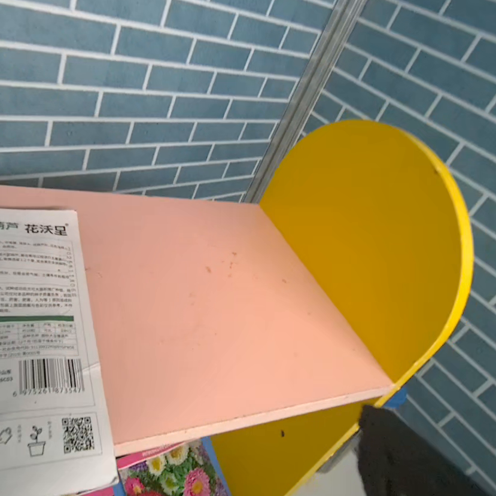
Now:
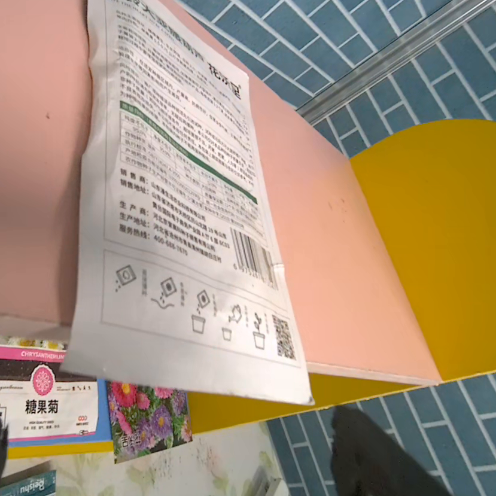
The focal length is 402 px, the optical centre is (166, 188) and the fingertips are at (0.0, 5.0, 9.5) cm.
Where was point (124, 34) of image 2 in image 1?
out of view
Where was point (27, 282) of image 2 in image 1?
out of view
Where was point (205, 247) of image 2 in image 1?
out of view
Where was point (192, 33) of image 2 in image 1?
[9, 209]
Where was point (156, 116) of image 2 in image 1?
out of view
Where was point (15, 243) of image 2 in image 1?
out of view
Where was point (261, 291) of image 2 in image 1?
[50, 402]
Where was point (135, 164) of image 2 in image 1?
out of view
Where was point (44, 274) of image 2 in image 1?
out of view
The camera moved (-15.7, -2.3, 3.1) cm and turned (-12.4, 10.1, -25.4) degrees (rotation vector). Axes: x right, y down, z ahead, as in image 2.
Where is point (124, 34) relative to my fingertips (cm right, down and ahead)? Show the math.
In image 1: out of view, so can't triangulate
Depth ≈ 17.6 cm
Right of the camera ≈ -1.8 cm
Down from the camera ≈ -6.3 cm
From the fingertips = (right, down, depth) − fingertips = (-1.8, -6.3, 17.6) − (0.0, 5.0, 9.5) = (-1.8, -11.3, 8.1) cm
Between the fingers? no
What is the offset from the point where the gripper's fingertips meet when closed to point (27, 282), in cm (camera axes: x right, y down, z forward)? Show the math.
In image 1: out of view, so can't triangulate
Depth ≈ 9.5 cm
Right of the camera = (x − centre x) × depth / focal length = (27 − 166) × 9.5 / 402 = -3.3 cm
Down from the camera = (y − centre y) × depth / focal length = (282 − 188) × 9.5 / 402 = 2.2 cm
From the fingertips = (right, down, depth) − fingertips = (-3.3, 2.2, 9.5) − (0.0, 5.0, 9.5) = (-3.3, -2.8, 0.0) cm
Between the fingers? no
